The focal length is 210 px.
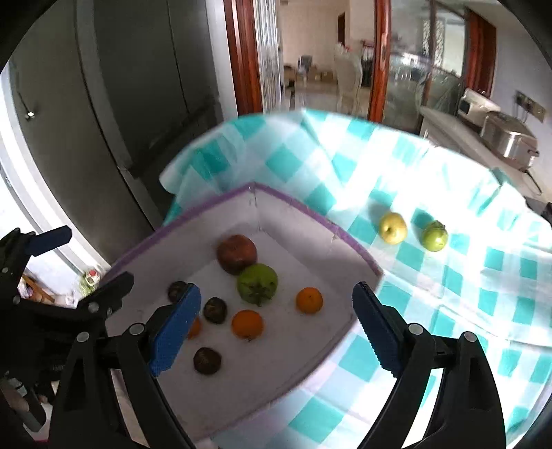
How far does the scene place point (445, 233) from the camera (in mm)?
330

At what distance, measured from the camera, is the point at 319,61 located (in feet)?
13.814

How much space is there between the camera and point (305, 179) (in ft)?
1.344

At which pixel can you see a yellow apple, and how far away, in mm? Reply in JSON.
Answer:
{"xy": [392, 227], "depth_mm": 353}

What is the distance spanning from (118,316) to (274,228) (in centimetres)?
30.2

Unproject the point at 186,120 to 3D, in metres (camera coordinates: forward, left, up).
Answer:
(0.663, 0.335, 0.400)

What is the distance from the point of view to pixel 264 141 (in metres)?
0.361

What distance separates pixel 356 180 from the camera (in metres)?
0.450

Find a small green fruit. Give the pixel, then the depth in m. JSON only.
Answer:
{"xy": [435, 236], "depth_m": 0.332}

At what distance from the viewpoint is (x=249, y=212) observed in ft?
1.220

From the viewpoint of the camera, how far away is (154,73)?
41.6 cm

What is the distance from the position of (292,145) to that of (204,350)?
382mm

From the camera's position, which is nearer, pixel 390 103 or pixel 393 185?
pixel 393 185

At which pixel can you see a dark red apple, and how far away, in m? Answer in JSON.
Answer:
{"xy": [236, 254], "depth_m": 0.322}

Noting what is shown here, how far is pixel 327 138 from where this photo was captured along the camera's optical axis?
1.470 feet

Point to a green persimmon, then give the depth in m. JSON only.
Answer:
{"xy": [257, 283], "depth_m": 0.284}

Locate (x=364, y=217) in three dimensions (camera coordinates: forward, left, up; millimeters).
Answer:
(429, -187, 25)

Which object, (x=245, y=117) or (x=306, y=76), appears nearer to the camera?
(x=245, y=117)

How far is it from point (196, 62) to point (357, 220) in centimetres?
87.1

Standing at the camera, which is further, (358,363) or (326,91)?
(326,91)

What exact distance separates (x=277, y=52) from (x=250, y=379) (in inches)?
139.10
